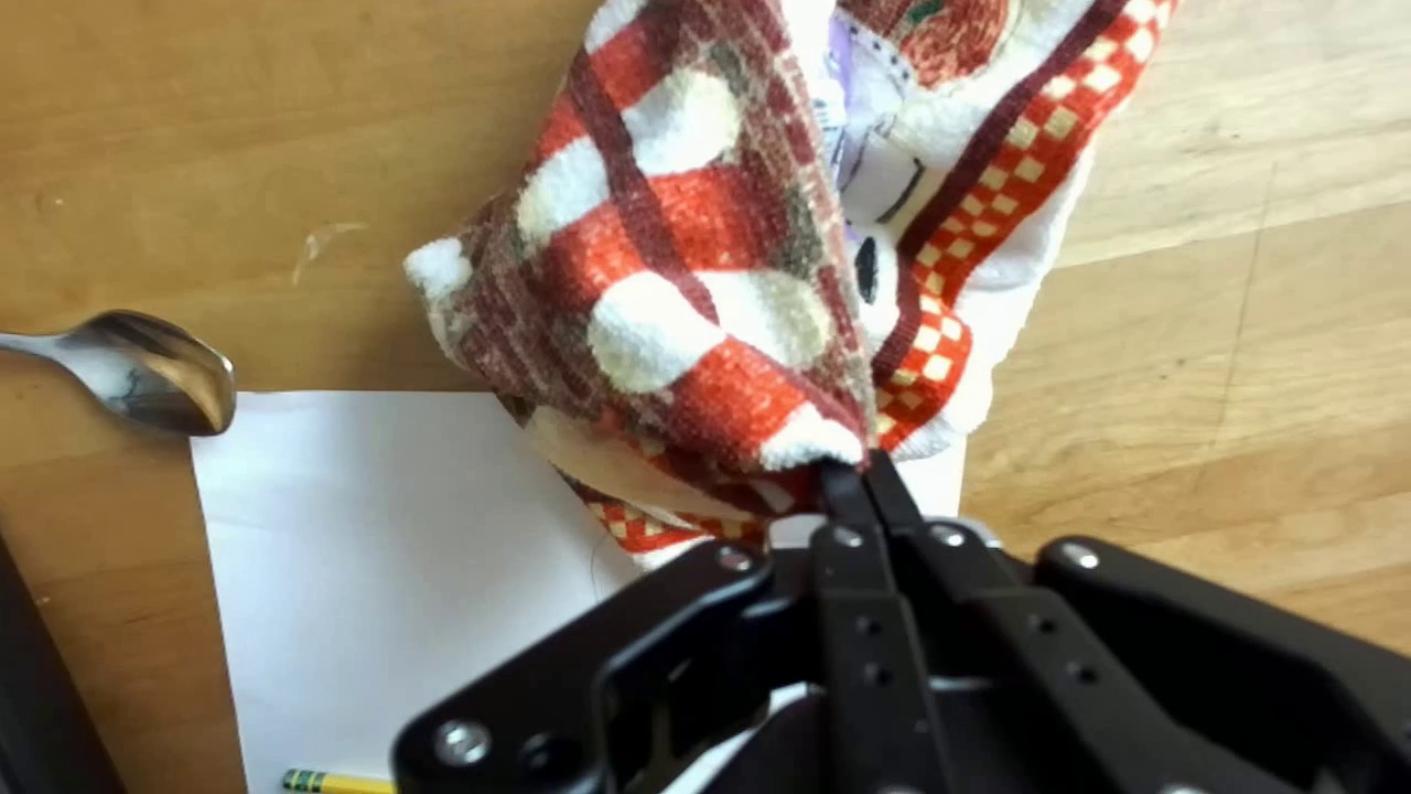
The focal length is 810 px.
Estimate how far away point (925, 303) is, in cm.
24.7
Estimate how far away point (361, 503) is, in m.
0.30
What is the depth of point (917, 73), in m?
0.23
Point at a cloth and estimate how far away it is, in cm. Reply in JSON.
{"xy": [732, 299], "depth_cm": 16.8}
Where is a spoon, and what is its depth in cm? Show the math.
Position in the image: (154, 373)
Opposite edges: (104, 405), (141, 313)
Apparent span = √((141 − 104)² + (405 − 313)²) = 99 px
True span ≈ 3.4 cm
Distance = focal length × true span ÷ apparent span = 810 × 3.4 ÷ 99 = 27.8 cm
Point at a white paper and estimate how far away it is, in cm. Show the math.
Position in the image: (413, 549)
Opposite edges: (218, 601), (607, 536)
Apparent span = √((607 − 218)² + (601 − 536)²) = 394 px
True span ≈ 15.3 cm
Distance = focal length × true span ÷ apparent span = 810 × 15.3 ÷ 394 = 31.5 cm
